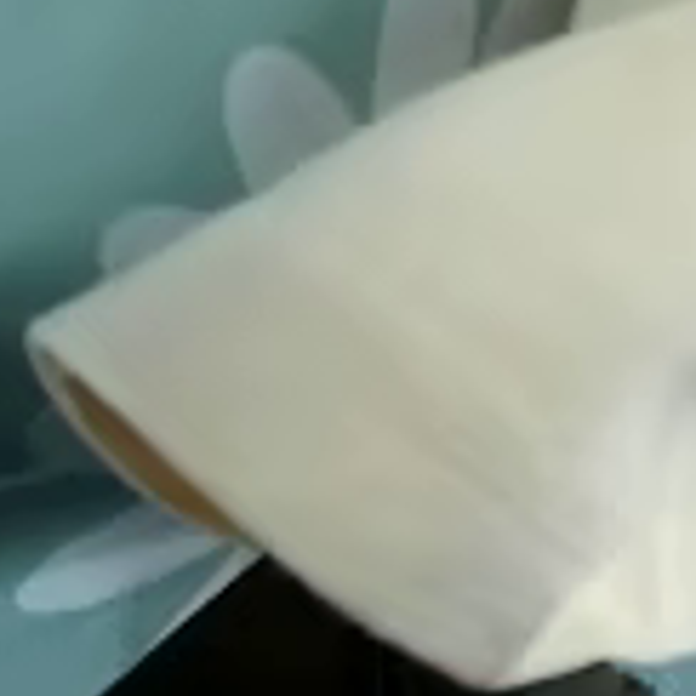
* **depth at the surface at (168, 99):** 12cm
* **sensor-to-surface at (174, 48) distance:** 11cm
* **the surface at (174, 191) camera depth:** 12cm
* **the surface at (453, 77) depth from viewpoint:** 13cm
